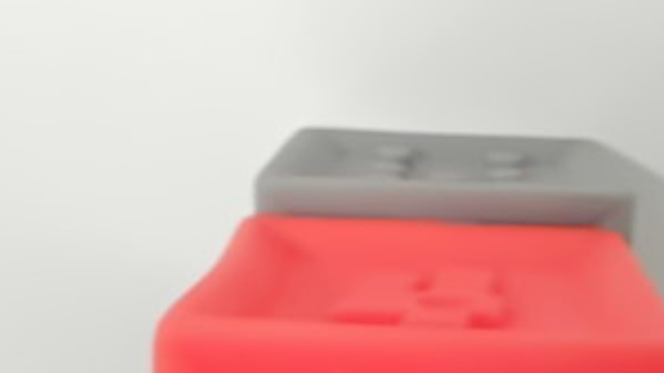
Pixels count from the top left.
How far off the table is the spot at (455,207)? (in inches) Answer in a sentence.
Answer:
It's 1.9 inches up.
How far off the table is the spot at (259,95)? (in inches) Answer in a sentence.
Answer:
Its height is 0.0 inches.
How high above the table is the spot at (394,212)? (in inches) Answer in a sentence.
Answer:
It's 1.9 inches up.
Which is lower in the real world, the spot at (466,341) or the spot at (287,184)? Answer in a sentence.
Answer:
It's the spot at (287,184).
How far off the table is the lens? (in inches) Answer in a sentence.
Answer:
The camera is at 8.1 inches.
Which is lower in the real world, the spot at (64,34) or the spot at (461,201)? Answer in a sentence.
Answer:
The spot at (64,34) is lower.
